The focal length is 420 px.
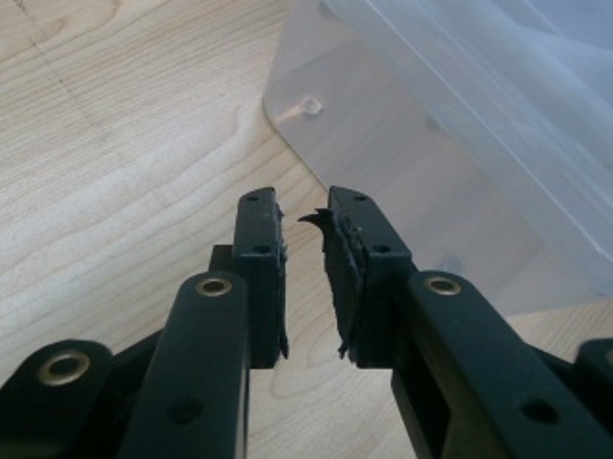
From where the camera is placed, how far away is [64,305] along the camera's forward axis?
170 millimetres

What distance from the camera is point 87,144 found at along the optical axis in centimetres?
19.7

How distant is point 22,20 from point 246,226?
213 millimetres

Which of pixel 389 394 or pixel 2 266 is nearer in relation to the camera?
pixel 2 266

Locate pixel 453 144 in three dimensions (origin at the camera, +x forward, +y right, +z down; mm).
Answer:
(147, 50, -29)

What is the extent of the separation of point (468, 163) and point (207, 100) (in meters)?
0.144

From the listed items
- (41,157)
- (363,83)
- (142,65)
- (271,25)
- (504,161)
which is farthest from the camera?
(271,25)

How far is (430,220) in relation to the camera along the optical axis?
0.585ft

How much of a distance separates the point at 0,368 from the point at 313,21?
0.615ft

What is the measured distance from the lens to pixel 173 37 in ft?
0.767

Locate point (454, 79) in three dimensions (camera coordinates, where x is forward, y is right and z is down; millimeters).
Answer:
(131, 45, -46)

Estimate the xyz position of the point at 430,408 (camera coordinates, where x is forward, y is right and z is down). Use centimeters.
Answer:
(7.1, 2.0, 3.0)

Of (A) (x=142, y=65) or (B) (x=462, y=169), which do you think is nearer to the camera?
(B) (x=462, y=169)

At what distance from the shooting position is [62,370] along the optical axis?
58 millimetres

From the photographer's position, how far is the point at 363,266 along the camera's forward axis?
0.278ft

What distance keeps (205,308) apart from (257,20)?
0.776 feet

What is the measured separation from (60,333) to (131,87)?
0.131 meters

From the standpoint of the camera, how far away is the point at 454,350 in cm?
6.1

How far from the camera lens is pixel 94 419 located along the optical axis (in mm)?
52

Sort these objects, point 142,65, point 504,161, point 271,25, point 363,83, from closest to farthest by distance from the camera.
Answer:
point 504,161
point 363,83
point 142,65
point 271,25

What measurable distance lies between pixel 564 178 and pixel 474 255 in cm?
5.0

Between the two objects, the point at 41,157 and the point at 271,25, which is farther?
the point at 271,25

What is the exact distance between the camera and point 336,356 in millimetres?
197
